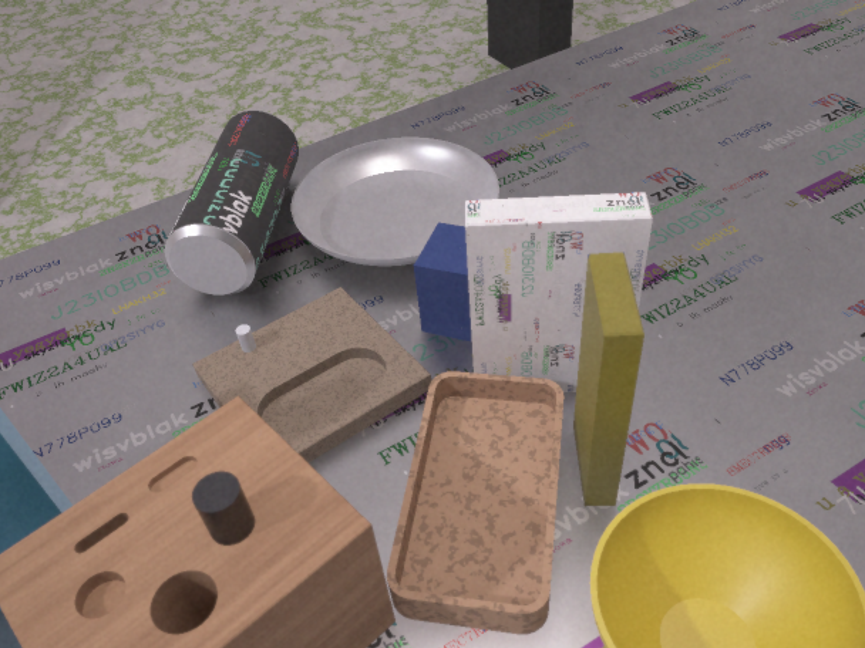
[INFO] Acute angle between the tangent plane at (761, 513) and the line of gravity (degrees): 14
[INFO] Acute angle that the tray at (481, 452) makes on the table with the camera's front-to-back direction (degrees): 14
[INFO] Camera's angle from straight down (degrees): 46
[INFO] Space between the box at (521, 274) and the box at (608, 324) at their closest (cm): 2.2
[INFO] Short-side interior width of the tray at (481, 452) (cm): 5.8
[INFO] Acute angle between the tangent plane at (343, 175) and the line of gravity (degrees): 49
